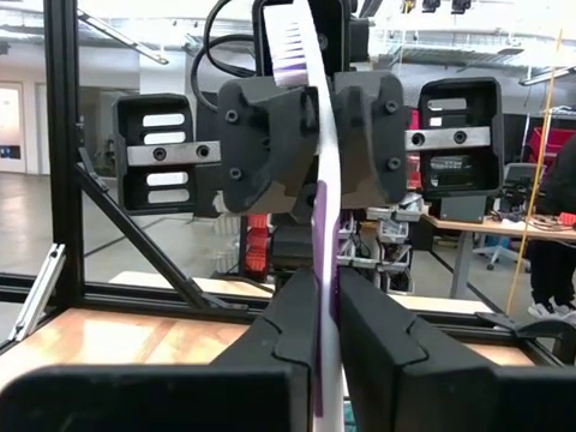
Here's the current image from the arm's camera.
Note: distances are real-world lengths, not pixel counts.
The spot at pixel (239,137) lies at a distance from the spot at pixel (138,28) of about 5.3 metres.
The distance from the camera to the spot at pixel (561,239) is 2.0 metres.
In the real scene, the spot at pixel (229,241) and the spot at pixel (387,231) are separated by 1.2 metres, point to point.
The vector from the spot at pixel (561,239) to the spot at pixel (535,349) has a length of 1.8 metres.
